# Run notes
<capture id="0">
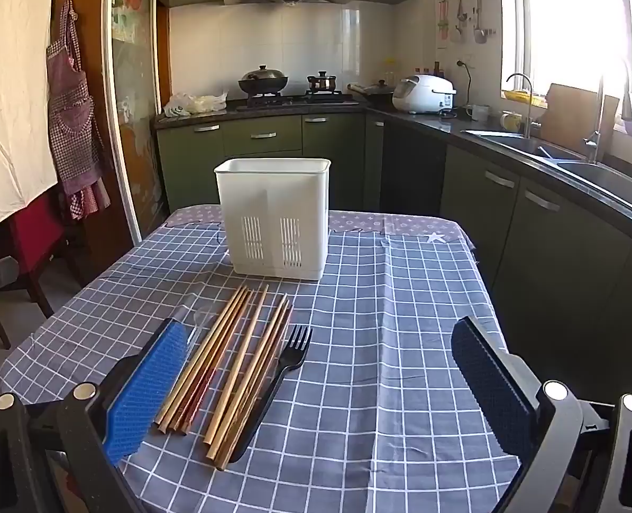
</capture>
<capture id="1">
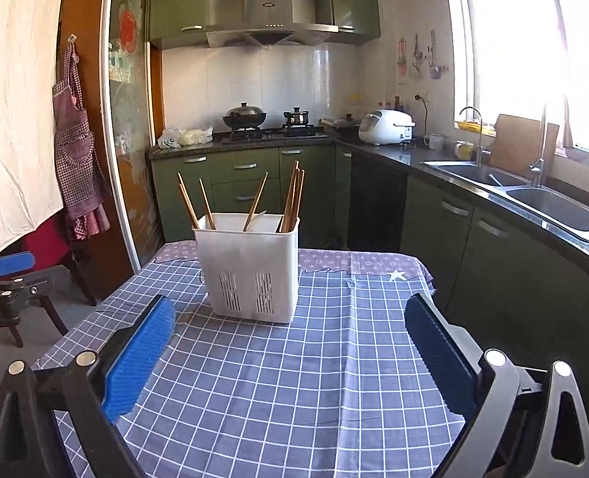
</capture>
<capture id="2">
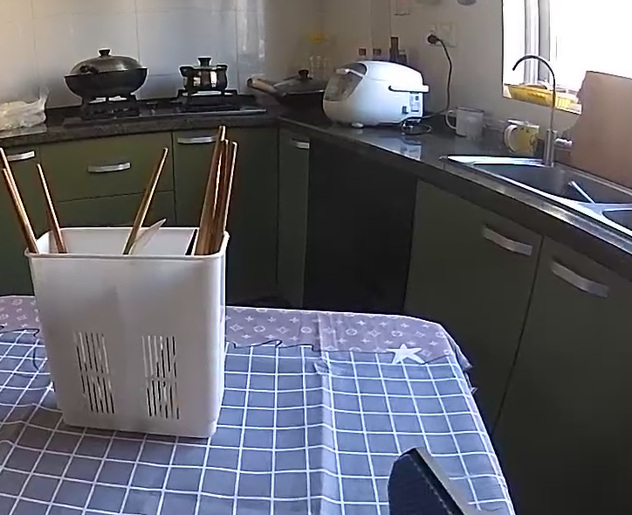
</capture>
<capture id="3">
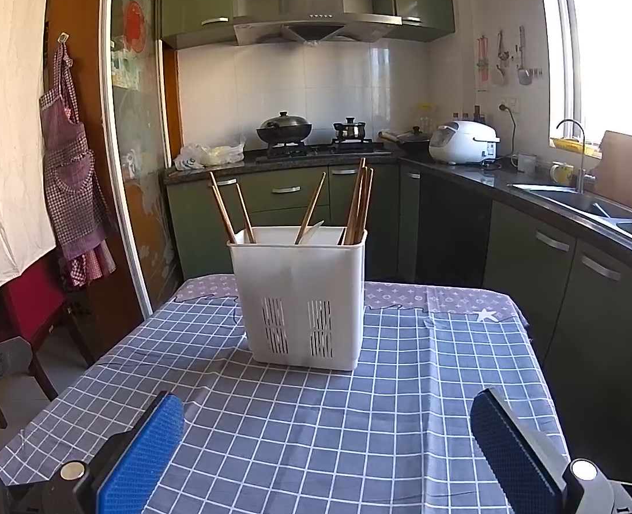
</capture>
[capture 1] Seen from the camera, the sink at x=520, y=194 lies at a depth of 773 millimeters.
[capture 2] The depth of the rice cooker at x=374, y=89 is 1618 millimeters.
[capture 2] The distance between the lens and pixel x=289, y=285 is 2092 millimeters.
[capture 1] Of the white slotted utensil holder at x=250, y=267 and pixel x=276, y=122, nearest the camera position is the white slotted utensil holder at x=250, y=267.
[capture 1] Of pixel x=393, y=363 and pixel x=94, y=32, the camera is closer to pixel x=393, y=363.
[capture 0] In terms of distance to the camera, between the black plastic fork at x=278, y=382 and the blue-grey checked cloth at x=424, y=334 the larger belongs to the blue-grey checked cloth.
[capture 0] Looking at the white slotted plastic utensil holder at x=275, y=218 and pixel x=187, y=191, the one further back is pixel x=187, y=191.
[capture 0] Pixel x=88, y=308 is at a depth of 387 millimeters.
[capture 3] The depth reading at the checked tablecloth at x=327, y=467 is 275 millimeters.
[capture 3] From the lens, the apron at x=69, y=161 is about 1071 millimeters away.
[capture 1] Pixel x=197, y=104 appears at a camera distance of 2020 millimeters.
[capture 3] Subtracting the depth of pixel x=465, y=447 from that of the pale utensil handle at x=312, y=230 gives 125 millimeters.
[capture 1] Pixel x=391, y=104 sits 1869 millimeters from the camera.
